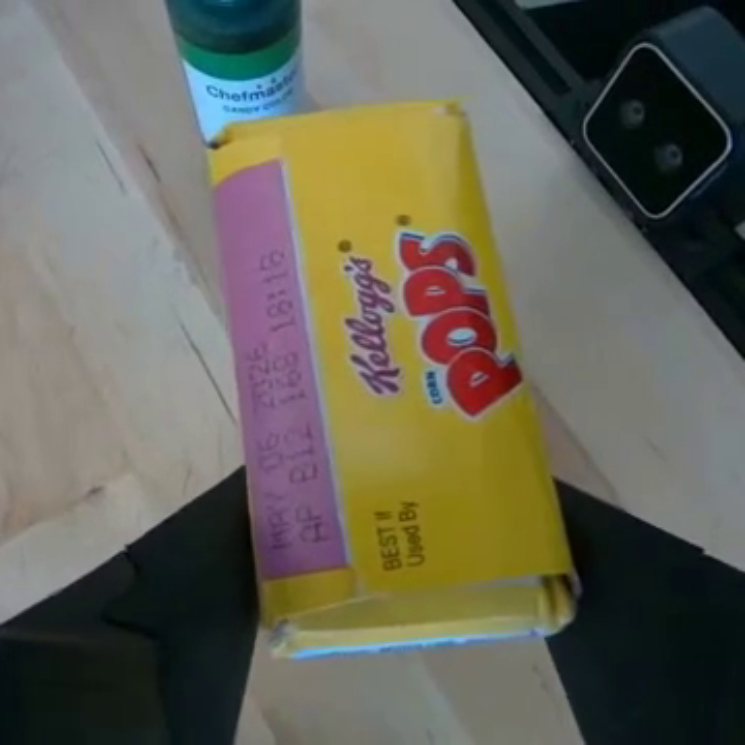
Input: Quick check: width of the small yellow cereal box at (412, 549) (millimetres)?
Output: 37 mm
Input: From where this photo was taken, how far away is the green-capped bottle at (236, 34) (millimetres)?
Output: 169 mm
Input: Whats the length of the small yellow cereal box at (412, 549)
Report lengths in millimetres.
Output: 75 mm
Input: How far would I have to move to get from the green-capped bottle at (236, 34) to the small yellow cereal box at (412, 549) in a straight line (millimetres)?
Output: 143 mm
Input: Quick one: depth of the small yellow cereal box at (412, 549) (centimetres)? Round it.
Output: 8 cm
